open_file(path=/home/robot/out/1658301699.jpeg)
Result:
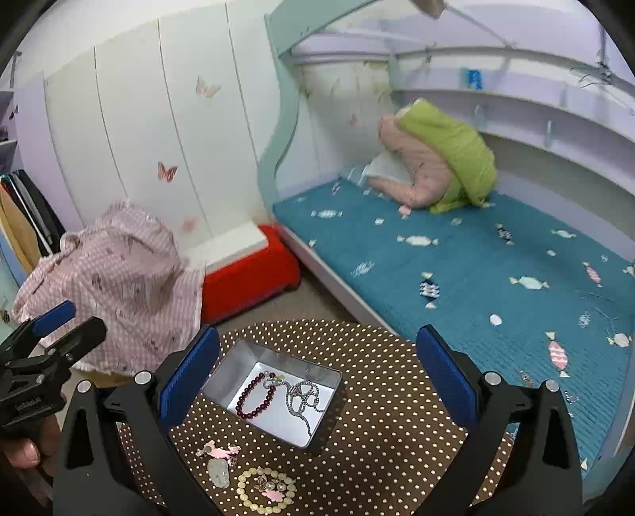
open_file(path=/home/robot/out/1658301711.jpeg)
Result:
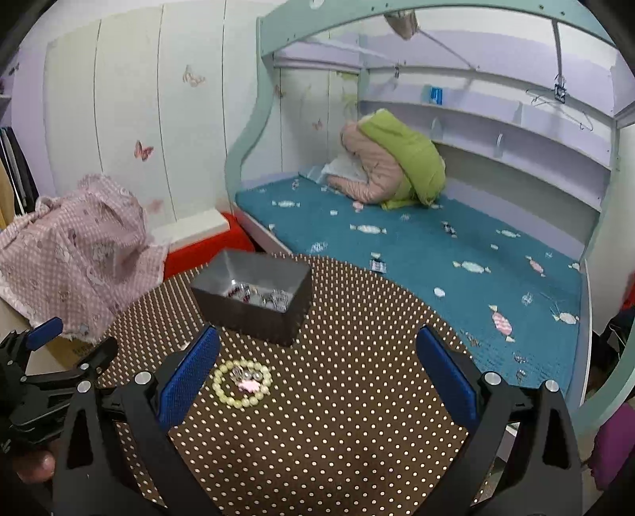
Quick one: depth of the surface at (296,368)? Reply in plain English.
Depth: 0.269 m.
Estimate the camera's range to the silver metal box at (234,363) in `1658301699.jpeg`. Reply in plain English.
It's about 0.286 m away.
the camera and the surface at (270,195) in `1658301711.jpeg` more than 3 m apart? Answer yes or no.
No.
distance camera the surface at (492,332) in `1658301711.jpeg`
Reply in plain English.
0.584 m.
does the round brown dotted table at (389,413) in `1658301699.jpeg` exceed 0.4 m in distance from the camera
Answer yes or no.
No.
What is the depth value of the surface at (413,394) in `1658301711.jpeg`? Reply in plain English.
Depth: 0.232 m.
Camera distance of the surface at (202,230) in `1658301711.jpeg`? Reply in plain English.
Looks like 1.225 m.
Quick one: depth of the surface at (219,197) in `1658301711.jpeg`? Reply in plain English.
1.489 m or so.
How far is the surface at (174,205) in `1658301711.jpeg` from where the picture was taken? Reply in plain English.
Approximately 1.318 m.
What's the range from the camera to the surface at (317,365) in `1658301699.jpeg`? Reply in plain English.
That's 0.247 m.
